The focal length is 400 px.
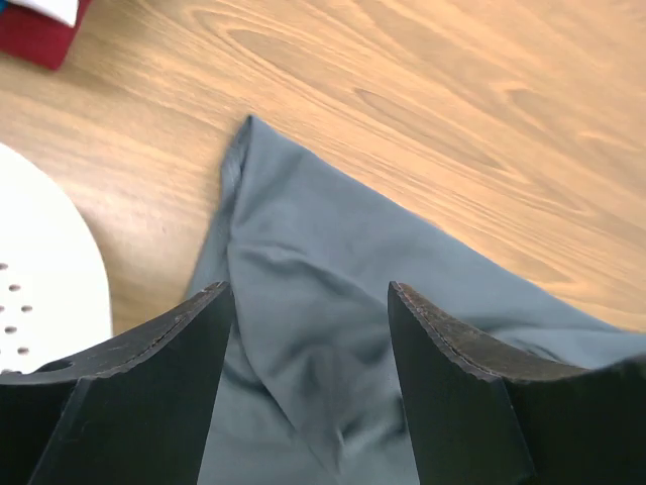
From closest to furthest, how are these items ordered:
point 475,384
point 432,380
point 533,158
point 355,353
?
point 475,384 < point 432,380 < point 355,353 < point 533,158

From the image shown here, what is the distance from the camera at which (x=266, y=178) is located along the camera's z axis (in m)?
0.251

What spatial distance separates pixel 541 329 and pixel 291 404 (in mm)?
231

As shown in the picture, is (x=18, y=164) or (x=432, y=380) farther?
(x=18, y=164)

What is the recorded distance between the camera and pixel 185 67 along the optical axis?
0.245 meters

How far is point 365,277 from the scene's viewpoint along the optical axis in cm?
28.4

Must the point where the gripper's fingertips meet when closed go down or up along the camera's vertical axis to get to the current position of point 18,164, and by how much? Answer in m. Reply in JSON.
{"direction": "up", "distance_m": 0.047}

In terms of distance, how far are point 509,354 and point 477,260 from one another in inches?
10.10

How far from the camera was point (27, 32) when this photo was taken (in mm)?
199

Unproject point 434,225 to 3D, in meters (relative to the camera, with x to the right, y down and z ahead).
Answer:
(0.086, -0.018, 0.312)

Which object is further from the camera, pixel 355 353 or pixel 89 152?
pixel 355 353

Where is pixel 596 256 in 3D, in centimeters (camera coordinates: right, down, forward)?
(26.6, 0.8, 38.5)

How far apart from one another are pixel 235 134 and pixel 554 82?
318 mm

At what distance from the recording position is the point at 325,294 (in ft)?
0.880

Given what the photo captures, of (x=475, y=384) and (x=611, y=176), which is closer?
(x=475, y=384)

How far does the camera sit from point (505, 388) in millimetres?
57

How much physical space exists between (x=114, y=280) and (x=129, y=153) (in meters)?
0.074

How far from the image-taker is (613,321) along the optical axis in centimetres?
38.9

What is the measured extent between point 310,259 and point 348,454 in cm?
13.6

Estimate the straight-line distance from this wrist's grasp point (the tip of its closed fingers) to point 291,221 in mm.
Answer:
116

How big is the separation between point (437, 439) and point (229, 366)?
17.3 cm

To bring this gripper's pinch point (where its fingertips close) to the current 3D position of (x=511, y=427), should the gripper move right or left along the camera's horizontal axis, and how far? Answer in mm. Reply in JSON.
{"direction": "right", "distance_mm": 32}

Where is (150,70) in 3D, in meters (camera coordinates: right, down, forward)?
(-0.106, -0.108, 0.237)

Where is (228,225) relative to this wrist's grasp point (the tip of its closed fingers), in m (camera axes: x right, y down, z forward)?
(-0.054, -0.030, 0.095)

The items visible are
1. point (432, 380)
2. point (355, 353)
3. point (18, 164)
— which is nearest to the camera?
point (432, 380)

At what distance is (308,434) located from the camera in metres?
0.258

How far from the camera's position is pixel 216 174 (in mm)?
248
